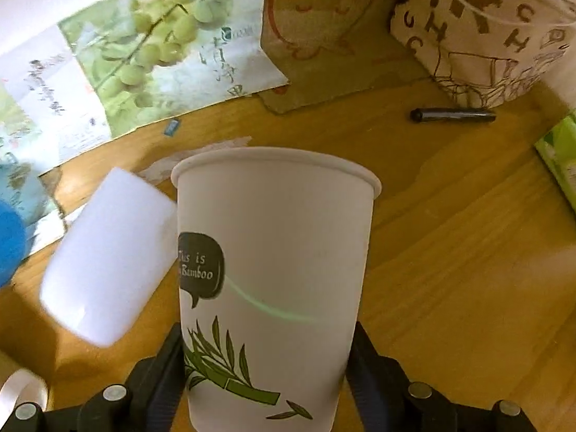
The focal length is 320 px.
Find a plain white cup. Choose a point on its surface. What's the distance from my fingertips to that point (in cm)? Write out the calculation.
Where the fingertips would meet: pixel (264, 330), depth ≈ 13.1 cm
Plain white cup: pixel (273, 225), depth ≈ 7.6 cm
Forward = object depth - fingertip depth = 7.6 - 13.1 = -5.5 cm
Right of the fingertips ≈ 0.2 cm
Down from the fingertips ≈ -4.0 cm
Total distance = √(forward² + right² + down²) = √((-5.5)² + 0.2² + (-4.0)²) = 6.8 cm
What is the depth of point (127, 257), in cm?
15.9
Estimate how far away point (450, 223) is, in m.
0.224
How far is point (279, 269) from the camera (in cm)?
7.7
